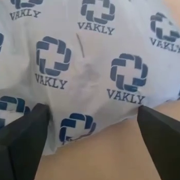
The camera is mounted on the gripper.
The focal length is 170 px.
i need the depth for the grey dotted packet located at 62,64 4.1 in
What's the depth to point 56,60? 4.1 in
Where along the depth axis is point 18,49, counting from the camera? 4.1 in
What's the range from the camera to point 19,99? 4.0 in
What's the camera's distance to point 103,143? 4.6 in
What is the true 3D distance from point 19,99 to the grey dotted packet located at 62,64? 1.4 in
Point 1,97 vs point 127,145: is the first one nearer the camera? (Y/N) Y
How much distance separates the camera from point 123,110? 4.5 in
